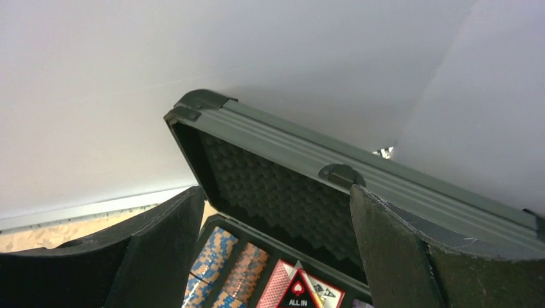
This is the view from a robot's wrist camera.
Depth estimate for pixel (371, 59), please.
292 millimeters
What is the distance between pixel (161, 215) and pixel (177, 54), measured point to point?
195 millimeters
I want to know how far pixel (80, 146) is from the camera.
355 millimeters
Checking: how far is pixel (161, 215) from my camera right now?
98 millimeters
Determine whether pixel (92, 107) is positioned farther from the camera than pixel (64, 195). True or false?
False
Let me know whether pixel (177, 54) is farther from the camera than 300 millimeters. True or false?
False
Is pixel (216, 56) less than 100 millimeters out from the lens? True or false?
False
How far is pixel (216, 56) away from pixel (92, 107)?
151 millimeters
